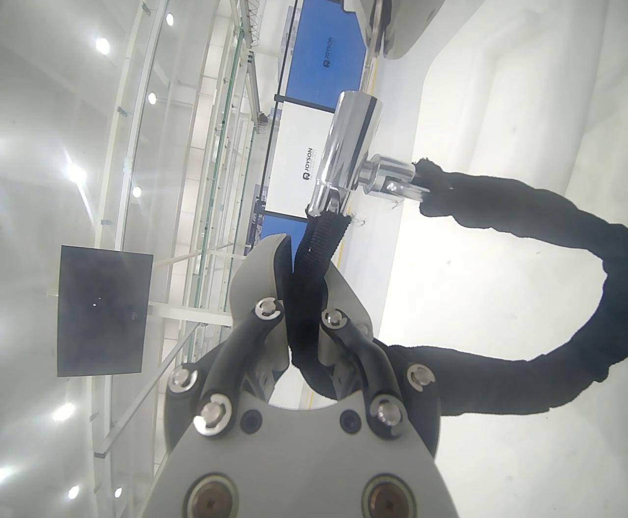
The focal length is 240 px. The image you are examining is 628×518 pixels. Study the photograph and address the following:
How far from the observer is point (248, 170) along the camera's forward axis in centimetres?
641.8

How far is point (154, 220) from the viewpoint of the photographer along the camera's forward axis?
185.94 inches

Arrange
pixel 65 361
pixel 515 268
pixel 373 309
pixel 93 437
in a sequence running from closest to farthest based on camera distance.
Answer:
pixel 515 268, pixel 373 309, pixel 65 361, pixel 93 437

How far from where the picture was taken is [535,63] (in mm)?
257

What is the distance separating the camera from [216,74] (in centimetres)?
536.3

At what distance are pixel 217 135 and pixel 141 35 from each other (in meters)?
2.32

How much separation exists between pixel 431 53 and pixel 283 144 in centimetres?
169.6

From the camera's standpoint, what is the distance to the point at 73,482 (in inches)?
149.24

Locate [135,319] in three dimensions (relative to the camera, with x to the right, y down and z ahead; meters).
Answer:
(-2.222, 0.789, 2.997)

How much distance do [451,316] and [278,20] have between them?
7.50 meters

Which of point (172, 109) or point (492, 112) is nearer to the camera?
point (492, 112)

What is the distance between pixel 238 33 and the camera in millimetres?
5212

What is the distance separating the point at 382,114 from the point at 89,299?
13.049ft

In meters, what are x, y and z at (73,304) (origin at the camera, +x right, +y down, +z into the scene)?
(-2.714, 0.527, 2.597)

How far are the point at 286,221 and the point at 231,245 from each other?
3.84 meters

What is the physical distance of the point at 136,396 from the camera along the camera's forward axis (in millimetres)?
4771

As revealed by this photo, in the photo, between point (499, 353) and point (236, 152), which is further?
point (236, 152)

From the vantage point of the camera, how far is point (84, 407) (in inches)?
161.04

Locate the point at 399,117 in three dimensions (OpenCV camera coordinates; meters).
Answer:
(0.851, -1.275, 2.059)

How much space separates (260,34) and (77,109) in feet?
15.20

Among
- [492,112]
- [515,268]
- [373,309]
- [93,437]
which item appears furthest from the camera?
[93,437]

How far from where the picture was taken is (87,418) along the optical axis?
4168 millimetres

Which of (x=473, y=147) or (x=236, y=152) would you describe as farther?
(x=236, y=152)
